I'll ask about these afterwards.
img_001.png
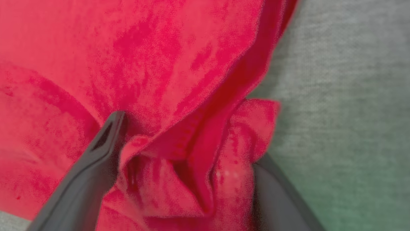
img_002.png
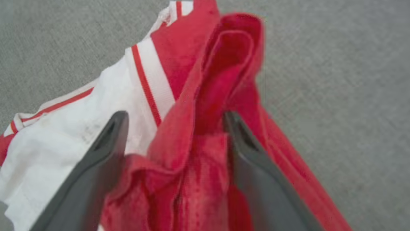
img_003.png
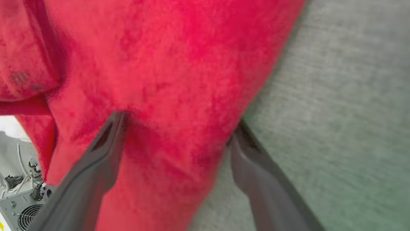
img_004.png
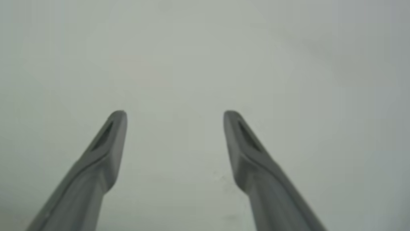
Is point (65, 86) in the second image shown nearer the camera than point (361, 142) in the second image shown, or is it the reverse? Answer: Point (361, 142) in the second image shown
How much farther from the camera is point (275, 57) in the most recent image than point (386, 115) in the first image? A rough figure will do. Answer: 471 millimeters
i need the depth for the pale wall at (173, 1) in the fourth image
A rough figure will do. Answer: 493 millimeters
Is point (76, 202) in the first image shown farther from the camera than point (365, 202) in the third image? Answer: No
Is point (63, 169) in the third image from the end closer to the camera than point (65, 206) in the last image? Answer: No
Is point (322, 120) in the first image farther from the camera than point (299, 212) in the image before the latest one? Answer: Yes
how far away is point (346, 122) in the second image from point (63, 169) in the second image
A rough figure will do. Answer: 161 millimeters
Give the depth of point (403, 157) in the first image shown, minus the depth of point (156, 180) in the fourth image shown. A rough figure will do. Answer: -492 millimeters
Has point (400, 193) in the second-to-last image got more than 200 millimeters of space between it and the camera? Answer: No
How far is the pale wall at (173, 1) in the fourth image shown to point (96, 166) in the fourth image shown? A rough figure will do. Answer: 490 millimeters
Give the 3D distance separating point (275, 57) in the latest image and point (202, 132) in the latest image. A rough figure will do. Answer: 230 millimeters
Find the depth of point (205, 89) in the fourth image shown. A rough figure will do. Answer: 543 millimeters
